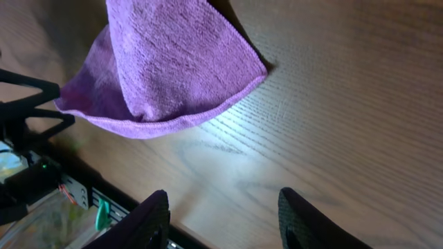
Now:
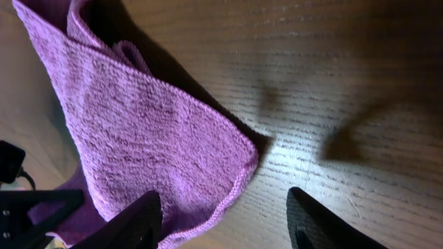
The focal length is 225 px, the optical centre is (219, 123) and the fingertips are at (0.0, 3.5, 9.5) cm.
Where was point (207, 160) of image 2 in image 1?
[227, 75]
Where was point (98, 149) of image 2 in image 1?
[156, 47]
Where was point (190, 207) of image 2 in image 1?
[197, 107]
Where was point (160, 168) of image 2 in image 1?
[188, 75]
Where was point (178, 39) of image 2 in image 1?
out of view
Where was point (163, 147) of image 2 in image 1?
[198, 59]
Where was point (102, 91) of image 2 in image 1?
[173, 6]
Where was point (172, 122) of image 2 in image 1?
[214, 43]
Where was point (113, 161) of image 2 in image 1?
[164, 59]
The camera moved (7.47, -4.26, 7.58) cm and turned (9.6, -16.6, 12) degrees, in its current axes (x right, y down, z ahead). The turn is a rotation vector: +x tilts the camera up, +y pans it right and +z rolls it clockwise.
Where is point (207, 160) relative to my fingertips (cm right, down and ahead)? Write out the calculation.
In image 1: (227, 75)
Lens distortion: small
With the camera's turn undone = (227, 75) rotated by (-9.6, 16.6, -12) degrees = (287, 104)
Disparity in x = 287 - 207 = 80 px
Pixels from centre = 287 - 219 = 68 px
Depth = (focal length * move right - pixels from centre * move ahead) / disparity = (225 * 7.47 - 68 * 7.58) / 80 = (1680.75 - 515.44) / 80 = 1165.31 / 80 = 14.6 cm
Right of the camera = (x - centre x) * depth / focal length = (207 - 219) * 14.6 / 225 = -0.8 cm
Down from the camera = (y - centre y) * depth / focal length = (160 - 123) * 14.6 / 225 = 2.4 cm
From the fingertips = (right, down, depth) - fingertips = (-0.8, 2.4, 14.6) - (0.0, 3.5, 9.5) = (-0.8, -1.1, 5.1) cm
Between the fingers? no
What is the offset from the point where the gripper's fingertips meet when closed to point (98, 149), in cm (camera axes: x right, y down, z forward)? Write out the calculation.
In image 1: (156, 47)
Lens distortion: small
With the camera's turn undone = (156, 47) rotated by (-9.6, 16.6, -12) degrees = (214, 96)
Disparity in x = 214 - 98 = 116 px
Pixels from centre = 214 - 219 = -5 px
Depth = (focal length * move right - pixels from centre * move ahead) / disparity = (225 * 7.47 - (-5) * 7.58) / 116 = (1680.75 - (-37.9)) / 116 = 1718.65 / 116 = 14.8 cm
Right of the camera = (x - centre x) * depth / focal length = (98 - 219) * 14.8 / 225 = -8.0 cm
Down from the camera = (y - centre y) * depth / focal length = (149 - 123) * 14.8 / 225 = 1.7 cm
From the fingertips = (right, down, depth) - fingertips = (-8.0, 1.7, 14.8) - (0.0, 3.5, 9.5) = (-8.0, -1.8, 5.3) cm
Between the fingers? no
